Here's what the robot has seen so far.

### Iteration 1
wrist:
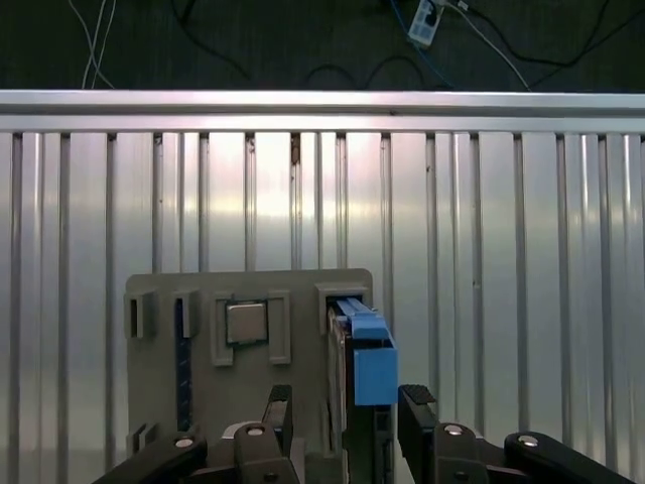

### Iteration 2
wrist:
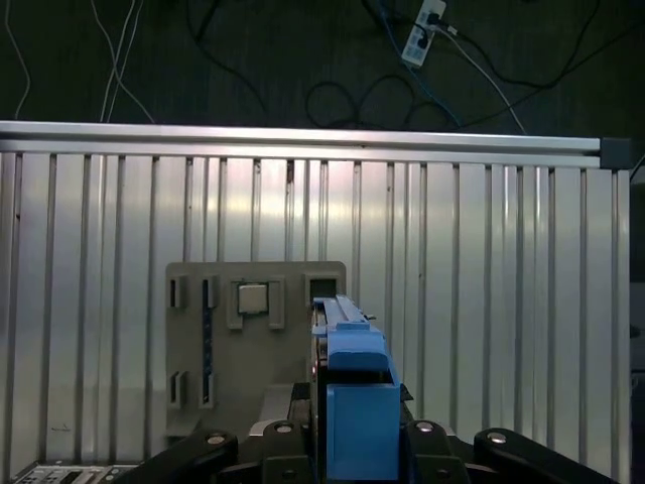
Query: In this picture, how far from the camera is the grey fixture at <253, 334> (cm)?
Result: 45.9 cm.
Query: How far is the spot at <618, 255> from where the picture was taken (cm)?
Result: 48.3 cm.
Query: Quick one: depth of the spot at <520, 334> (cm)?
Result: 47.9 cm.
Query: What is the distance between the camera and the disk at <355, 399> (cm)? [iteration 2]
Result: 11.6 cm.
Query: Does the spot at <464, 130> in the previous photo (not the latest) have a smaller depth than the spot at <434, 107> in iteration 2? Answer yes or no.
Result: Yes.
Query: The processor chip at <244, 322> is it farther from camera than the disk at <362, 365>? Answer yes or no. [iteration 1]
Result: Yes.
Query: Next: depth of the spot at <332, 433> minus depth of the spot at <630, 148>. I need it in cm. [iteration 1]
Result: -5.7 cm.
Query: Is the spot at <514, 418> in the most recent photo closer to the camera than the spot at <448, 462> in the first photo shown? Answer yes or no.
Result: No.
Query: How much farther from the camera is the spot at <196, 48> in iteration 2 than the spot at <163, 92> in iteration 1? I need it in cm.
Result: 97.2 cm.
